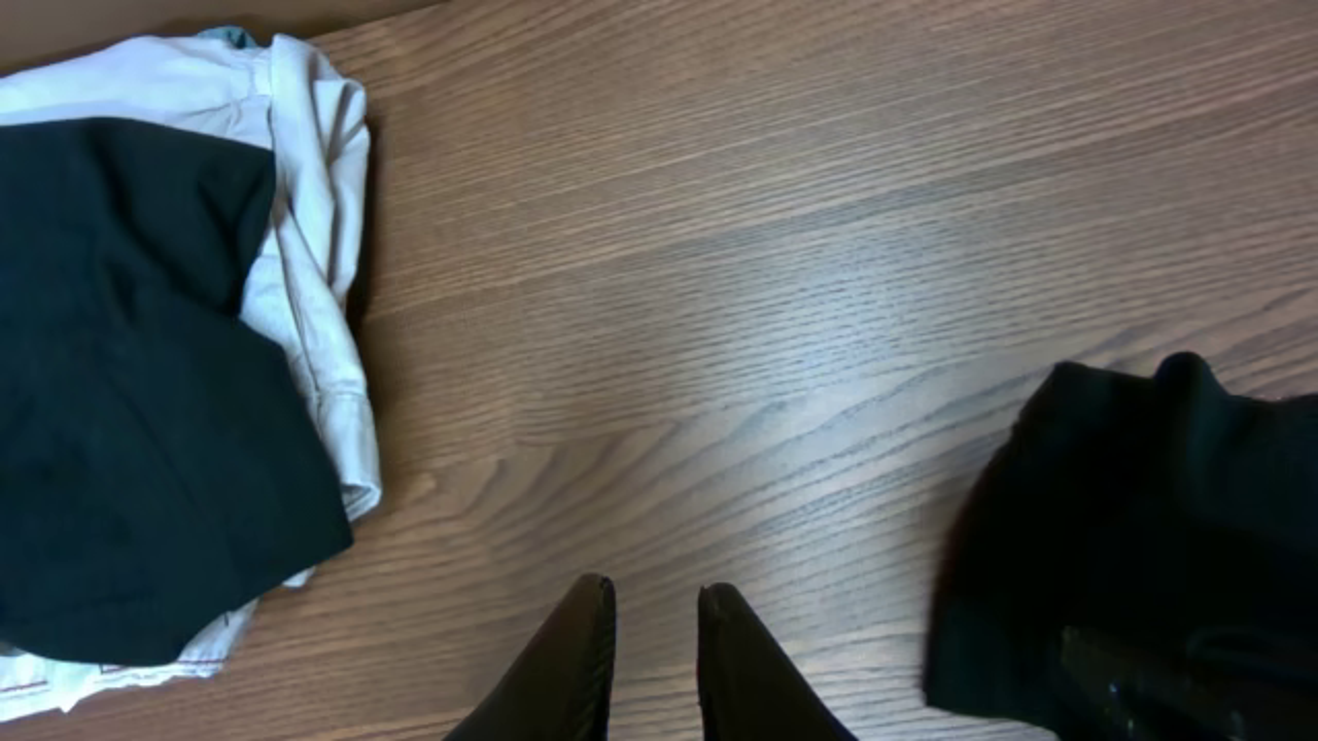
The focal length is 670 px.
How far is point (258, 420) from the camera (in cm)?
24.5
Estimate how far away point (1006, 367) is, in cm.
33.3
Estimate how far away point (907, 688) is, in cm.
32.6
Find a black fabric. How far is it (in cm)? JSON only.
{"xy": [171, 507], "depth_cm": 23.2}
